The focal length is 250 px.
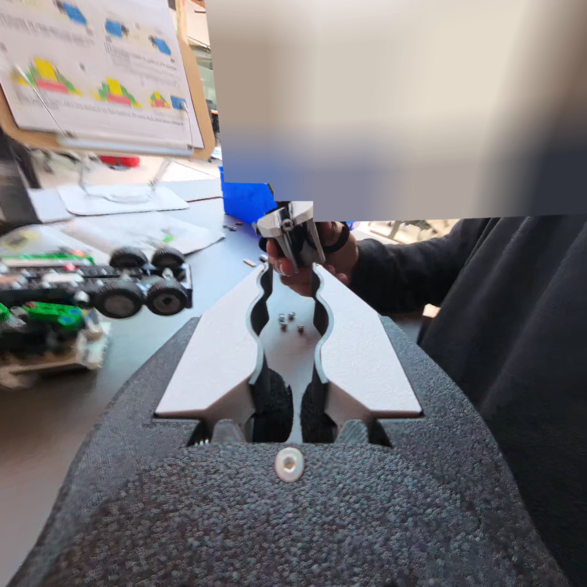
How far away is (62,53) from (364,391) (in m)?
0.625

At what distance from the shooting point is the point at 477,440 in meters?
0.058

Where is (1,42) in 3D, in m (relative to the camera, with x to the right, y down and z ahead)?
(-0.398, -0.341, 0.336)

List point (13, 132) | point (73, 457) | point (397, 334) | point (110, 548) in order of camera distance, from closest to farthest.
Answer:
point (110, 548)
point (397, 334)
point (73, 457)
point (13, 132)

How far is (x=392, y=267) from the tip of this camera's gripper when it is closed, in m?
0.245

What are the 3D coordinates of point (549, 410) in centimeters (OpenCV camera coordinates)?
(16.3, 7.5, 15.7)

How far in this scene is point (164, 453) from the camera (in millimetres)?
55

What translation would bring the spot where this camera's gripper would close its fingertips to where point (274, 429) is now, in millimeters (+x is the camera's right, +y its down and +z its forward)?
(-16, 131, 59)

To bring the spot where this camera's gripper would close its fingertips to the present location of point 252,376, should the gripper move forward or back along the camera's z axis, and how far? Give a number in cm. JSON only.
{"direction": "back", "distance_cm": 8.1}

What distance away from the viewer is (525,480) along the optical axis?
0.159m

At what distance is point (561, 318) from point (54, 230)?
58.2 centimetres

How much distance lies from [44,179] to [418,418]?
3.570m

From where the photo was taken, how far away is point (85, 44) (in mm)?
396

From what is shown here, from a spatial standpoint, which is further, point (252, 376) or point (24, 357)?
point (24, 357)

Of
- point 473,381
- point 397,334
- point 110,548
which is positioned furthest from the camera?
point 473,381

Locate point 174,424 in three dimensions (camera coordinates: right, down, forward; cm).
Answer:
(-2.9, 3.2, 6.0)

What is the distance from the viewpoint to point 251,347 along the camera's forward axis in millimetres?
82

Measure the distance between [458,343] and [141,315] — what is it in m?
0.347

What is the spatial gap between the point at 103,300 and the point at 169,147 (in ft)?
1.410

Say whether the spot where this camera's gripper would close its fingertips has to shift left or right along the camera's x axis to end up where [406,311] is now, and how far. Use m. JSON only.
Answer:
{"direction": "right", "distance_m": 0.178}

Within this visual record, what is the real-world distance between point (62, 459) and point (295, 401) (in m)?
0.174

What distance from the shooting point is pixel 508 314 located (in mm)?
214

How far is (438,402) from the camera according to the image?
0.065m

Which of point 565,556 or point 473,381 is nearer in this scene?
point 565,556

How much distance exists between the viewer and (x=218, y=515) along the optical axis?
0.141ft

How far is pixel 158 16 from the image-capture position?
471 mm

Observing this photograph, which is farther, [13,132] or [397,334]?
[13,132]
